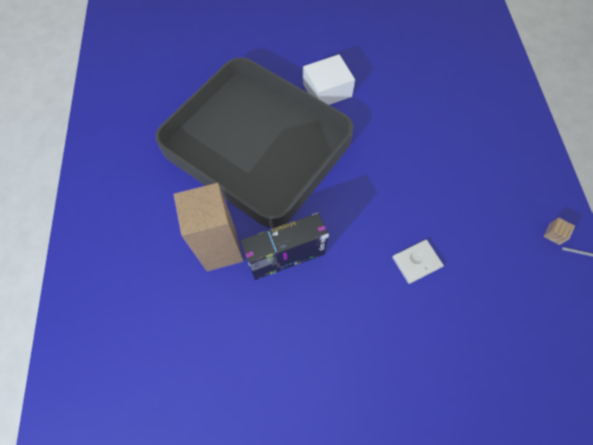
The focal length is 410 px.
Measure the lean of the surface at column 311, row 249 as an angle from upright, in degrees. 0°
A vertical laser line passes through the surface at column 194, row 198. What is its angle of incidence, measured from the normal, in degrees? 0°
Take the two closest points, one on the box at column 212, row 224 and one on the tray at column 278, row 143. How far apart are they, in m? 0.033 meters
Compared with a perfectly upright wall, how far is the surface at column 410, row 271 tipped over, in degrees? 89°
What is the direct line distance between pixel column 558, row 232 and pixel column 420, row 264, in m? 0.238 meters
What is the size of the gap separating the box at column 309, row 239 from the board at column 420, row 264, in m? 0.116 meters
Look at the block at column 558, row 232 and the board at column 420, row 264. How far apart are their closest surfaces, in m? 0.193 meters
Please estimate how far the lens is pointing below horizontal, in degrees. 67°
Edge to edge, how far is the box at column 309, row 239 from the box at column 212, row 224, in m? 0.008 meters
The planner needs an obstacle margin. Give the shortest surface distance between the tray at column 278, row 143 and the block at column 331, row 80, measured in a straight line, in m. 0.008 meters
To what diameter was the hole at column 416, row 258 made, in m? 0.022 meters
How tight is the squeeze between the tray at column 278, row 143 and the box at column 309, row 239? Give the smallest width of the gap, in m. 0.036 meters
